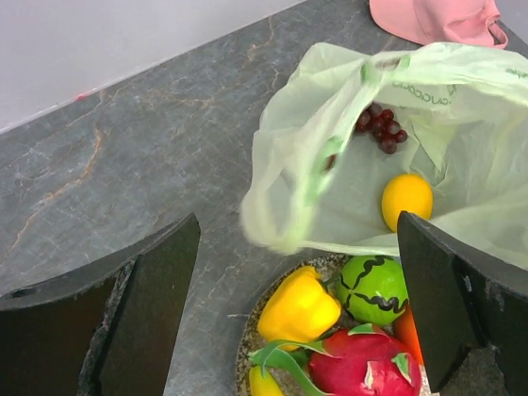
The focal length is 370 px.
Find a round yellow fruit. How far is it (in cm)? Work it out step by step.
Pixel: (406, 199)
Endpoints: (382, 210), (431, 190)
Span in pixels = √((431 − 382)² + (210 − 190)²) = 53 px
Physical span ≈ 7.0 cm
Distance from the camera = focal length × physical span ÷ span in pixels = 370 × 7.0 ÷ 53 = 48.9 cm
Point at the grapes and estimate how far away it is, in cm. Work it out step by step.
Pixel: (381, 125)
Endpoints: (374, 141), (392, 113)
Span in pixels = √((392 − 374)² + (141 − 113)²) = 33 px
Physical span ≈ 4.9 cm
Distance from the camera = focal length × physical span ÷ span in pixels = 370 × 4.9 ÷ 33 = 54.9 cm
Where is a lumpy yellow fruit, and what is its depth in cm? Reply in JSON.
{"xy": [297, 305], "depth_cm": 38.2}
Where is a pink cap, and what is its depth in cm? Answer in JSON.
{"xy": [437, 6], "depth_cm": 62.5}
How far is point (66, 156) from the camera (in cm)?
48.4
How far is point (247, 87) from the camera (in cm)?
57.8
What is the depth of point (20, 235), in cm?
43.5
